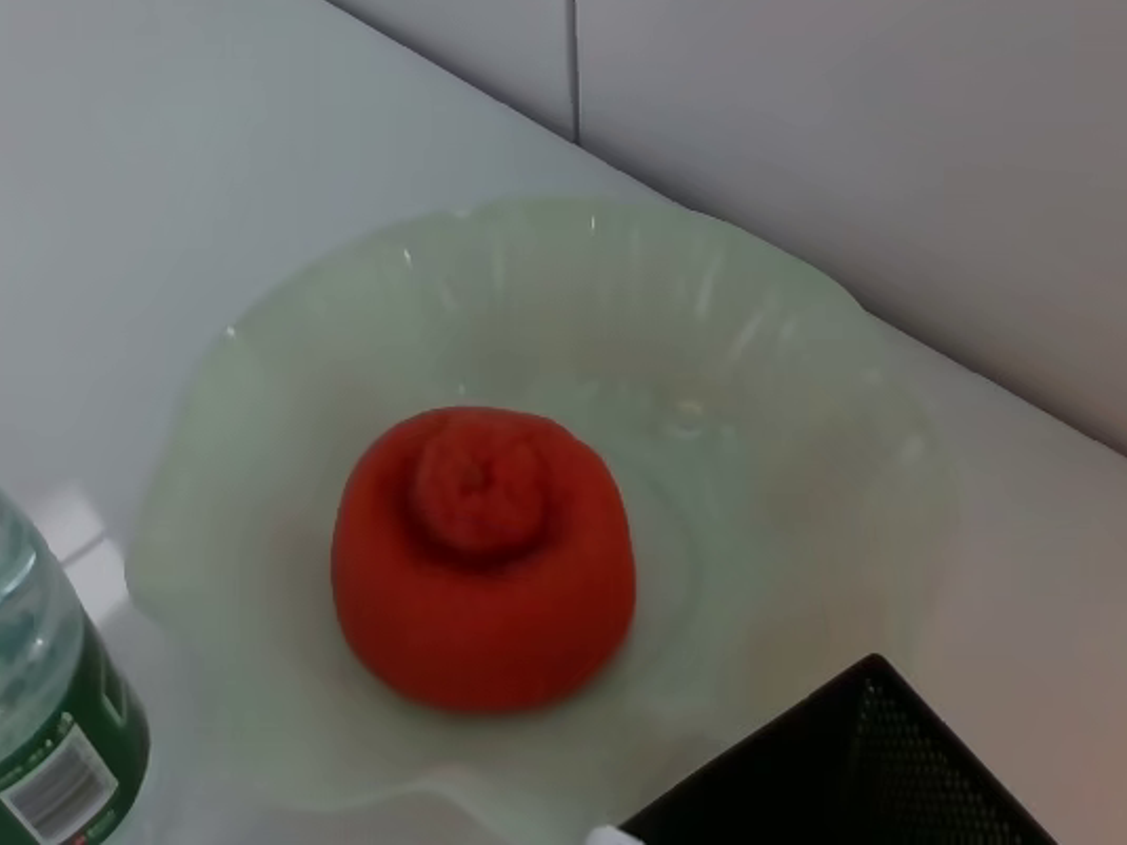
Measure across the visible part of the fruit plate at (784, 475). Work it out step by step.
Real size ≈ 21.1 cm
Edge pixels: (209, 686), (866, 316)
Apparent size = sqrt((866 - 209)^2 + (686 - 316)^2) = 754 px
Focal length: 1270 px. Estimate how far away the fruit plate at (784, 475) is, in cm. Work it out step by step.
Depth = focal length * real size / apparent size = 1270 * 21.1 / 754 = 35.5 cm
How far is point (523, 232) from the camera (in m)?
0.41
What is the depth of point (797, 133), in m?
0.44
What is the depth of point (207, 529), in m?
0.35
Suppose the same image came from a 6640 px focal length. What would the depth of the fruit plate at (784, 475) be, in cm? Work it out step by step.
Depth = focal length * real size / apparent size = 6640 * 21.1 / 754 = 185.8 cm
